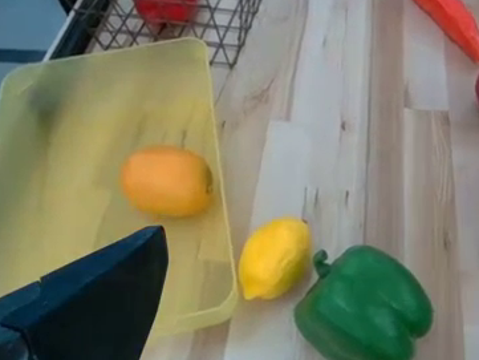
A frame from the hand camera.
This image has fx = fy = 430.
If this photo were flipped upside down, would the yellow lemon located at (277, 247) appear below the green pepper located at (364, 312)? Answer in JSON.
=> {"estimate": "yes"}
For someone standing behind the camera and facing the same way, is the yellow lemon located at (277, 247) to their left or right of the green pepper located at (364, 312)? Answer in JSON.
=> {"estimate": "left"}
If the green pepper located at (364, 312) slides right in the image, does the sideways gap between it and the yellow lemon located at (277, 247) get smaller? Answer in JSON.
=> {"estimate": "no"}
